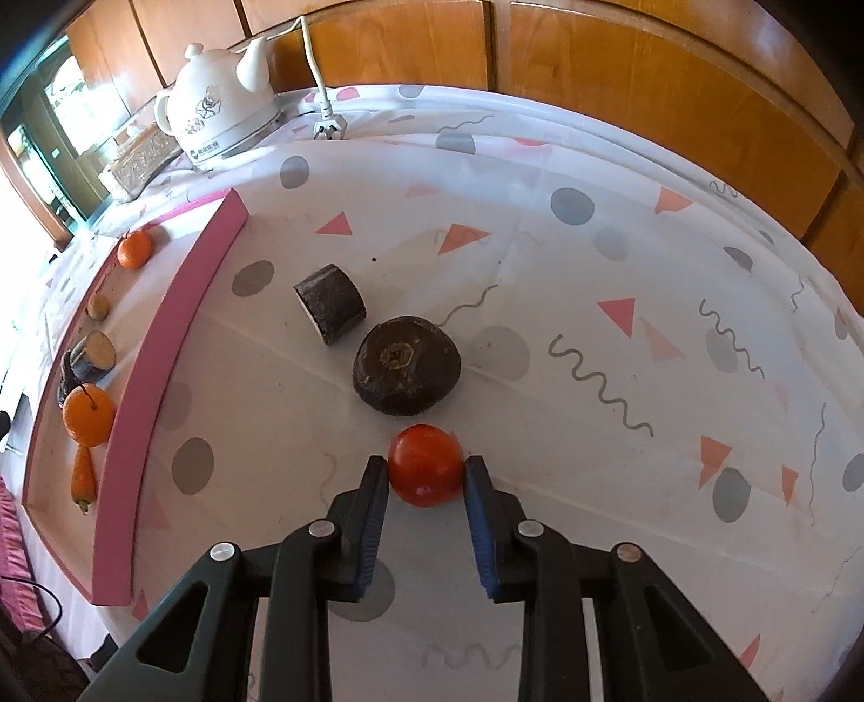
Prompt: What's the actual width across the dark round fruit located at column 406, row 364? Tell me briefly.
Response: 4.1 cm wide.

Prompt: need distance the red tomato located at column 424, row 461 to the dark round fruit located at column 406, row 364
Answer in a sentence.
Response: It comes to 4.0 cm.

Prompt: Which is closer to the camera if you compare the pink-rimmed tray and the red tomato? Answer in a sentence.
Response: I'd say the red tomato.

